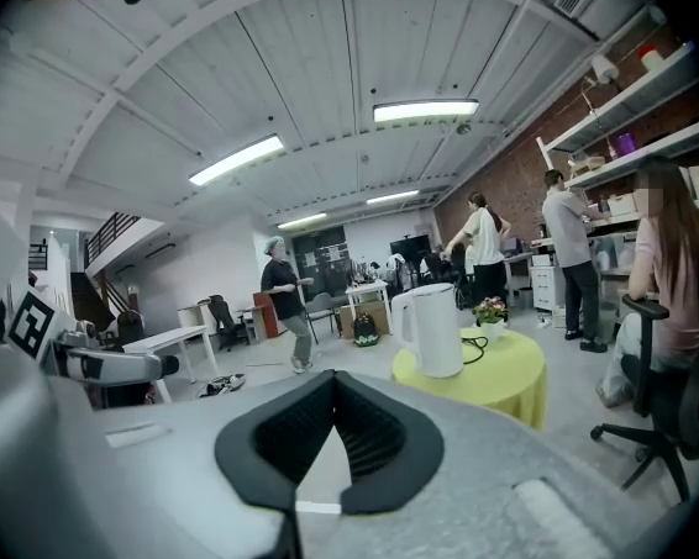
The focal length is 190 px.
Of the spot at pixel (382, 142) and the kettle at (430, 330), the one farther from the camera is the spot at pixel (382, 142).
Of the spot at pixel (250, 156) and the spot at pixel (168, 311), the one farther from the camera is the spot at pixel (168, 311).
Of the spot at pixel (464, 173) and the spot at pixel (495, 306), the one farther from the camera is the spot at pixel (464, 173).
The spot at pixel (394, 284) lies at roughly thirteen feet from the camera.
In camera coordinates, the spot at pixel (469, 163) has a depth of eleven feet.
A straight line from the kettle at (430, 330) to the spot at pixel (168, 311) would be nineteen feet long.
